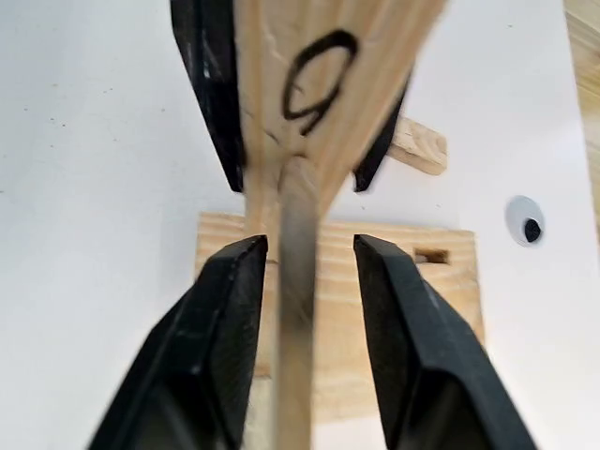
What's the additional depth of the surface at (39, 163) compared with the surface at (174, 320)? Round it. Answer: ~13 centimetres.
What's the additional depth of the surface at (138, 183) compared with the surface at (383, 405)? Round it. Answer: ~13 centimetres.
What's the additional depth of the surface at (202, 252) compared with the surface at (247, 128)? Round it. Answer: ~11 centimetres.
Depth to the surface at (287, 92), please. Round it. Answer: ~7 centimetres.
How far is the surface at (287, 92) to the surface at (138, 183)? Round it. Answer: ~17 centimetres.
